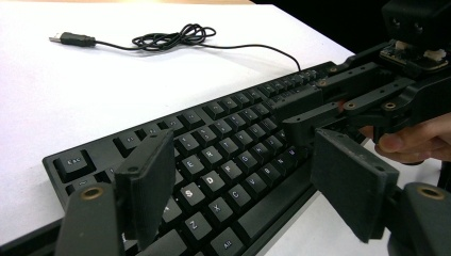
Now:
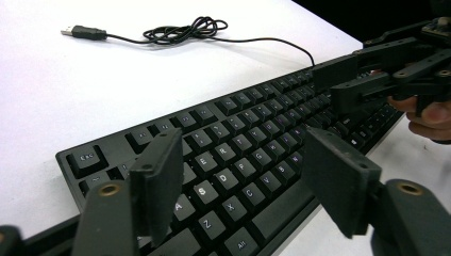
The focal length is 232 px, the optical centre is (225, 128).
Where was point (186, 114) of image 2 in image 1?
[174, 118]
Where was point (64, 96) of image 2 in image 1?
[51, 102]
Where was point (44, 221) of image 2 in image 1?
[29, 226]
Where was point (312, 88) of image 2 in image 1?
[297, 92]
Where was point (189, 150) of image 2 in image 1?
[177, 154]
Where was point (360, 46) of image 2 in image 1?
[344, 52]
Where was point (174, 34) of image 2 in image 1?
[164, 41]
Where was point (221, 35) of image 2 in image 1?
[210, 42]
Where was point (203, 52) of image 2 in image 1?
[192, 58]
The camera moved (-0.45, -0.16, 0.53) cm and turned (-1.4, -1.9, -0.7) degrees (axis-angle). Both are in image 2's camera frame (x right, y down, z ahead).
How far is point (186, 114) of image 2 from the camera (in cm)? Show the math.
In image 1: (174, 118)
Lens distortion: small
Without the rotation = (174, 118) rotated by (1.4, 1.9, 0.7) degrees = (182, 112)
Parallax in x = 182 − 186 = -4 px, too small to triangulate
Depth ≈ 19.1 cm
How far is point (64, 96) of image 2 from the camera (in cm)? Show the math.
In image 1: (51, 102)
Lens distortion: small
Without the rotation = (51, 102) rotated by (1.4, 1.9, 0.7) degrees = (63, 95)
Parallax in x = 63 − 64 = -1 px, too small to triangulate
Depth ≈ 20.0 cm
